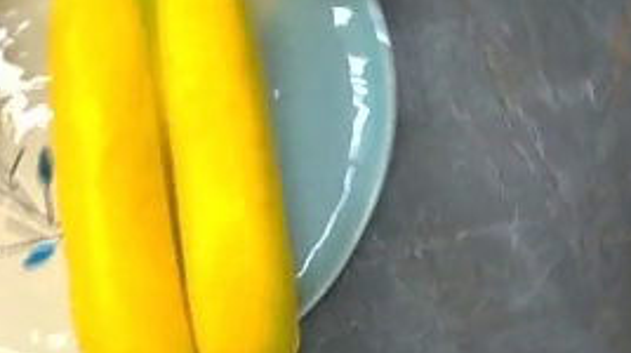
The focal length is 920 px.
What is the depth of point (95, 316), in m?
0.283
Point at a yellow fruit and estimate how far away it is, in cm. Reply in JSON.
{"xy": [227, 184], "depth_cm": 28.5}
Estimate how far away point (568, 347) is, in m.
0.347
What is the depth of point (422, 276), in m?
0.341
